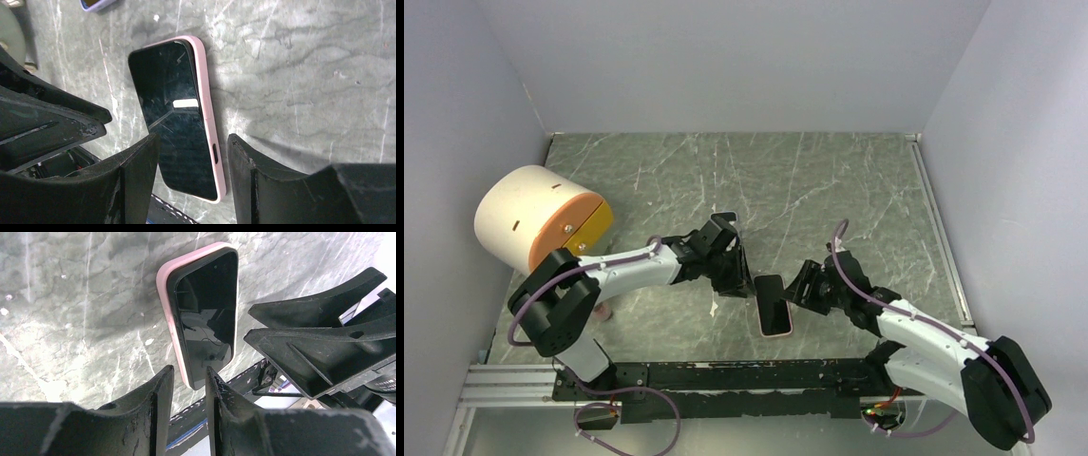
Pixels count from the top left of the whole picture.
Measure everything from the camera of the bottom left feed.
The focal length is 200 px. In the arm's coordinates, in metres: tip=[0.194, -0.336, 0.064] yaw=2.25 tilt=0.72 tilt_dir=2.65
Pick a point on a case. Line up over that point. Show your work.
Case: at (165, 292)
Where the gripper would land: (155, 337)
Offset right in the image ≈ 0.006 m
Offset up in the image ≈ 0.045 m
Image right, in the arm's axes = (cos(yaw), sin(yaw)) = (cos(2.25), sin(2.25)) = (-0.628, 0.778)
Image up, in the arm's axes = (-sin(yaw), cos(yaw)) = (-0.778, -0.628)
Move = offset right × image right + offset up × image up = 0.006 × (-0.628, 0.778) + 0.045 × (-0.778, -0.628) = (-0.039, -0.024) m
Target = tip + move = (0.194, -0.336) + (-0.039, -0.024) = (0.155, -0.360) m
Length of the move = √((-0.039)² + (-0.024)²) = 0.046 m
Lined up to begin with (within 0.02 m)? 0.046 ≥ 0.02, so no
